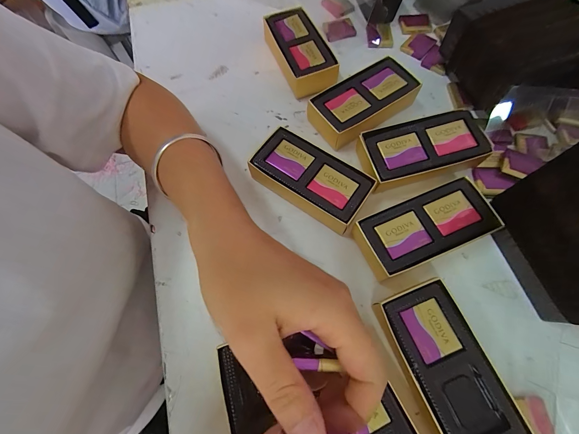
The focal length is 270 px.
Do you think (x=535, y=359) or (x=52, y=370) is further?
(x=535, y=359)

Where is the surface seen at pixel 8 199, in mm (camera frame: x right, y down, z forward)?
(-167, -11, 159)

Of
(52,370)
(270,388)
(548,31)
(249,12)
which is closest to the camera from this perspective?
(270,388)

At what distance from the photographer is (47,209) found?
0.590ft

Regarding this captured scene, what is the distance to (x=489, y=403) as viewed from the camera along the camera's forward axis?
18.7cm

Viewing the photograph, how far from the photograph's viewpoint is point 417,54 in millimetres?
344

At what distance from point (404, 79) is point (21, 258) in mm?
367

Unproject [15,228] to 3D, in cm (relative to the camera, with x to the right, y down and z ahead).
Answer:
(-16.6, 0.7, 16.2)

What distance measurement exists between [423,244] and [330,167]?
0.107 meters

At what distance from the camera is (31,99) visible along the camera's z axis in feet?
0.561

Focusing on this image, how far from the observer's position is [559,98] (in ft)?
0.889

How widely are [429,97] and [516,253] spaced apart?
0.199m

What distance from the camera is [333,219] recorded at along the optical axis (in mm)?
239

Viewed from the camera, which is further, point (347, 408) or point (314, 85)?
point (314, 85)

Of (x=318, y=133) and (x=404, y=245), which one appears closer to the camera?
(x=404, y=245)

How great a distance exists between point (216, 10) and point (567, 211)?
0.472 meters

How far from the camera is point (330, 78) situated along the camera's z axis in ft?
1.037

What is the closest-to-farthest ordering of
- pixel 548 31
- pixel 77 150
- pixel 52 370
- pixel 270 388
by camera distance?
pixel 270 388, pixel 52 370, pixel 77 150, pixel 548 31

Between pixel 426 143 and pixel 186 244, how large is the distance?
0.257 m

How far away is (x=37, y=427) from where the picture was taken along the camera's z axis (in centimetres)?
16.7

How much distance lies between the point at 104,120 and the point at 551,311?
1.310 feet

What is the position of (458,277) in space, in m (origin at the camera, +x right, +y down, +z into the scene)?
(0.154, 0.055, 0.244)

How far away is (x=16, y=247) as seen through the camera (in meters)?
0.162
